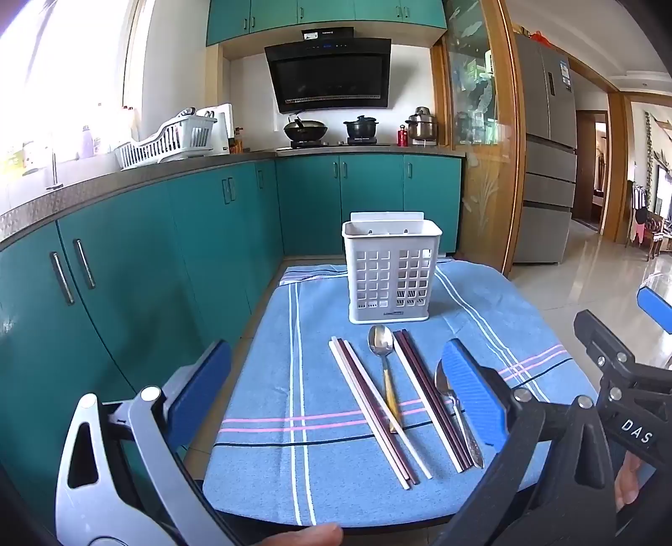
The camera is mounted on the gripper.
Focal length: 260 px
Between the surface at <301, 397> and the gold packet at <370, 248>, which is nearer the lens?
I can't answer that: there isn't a gold packet in the photo.

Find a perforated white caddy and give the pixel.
<392, 273>

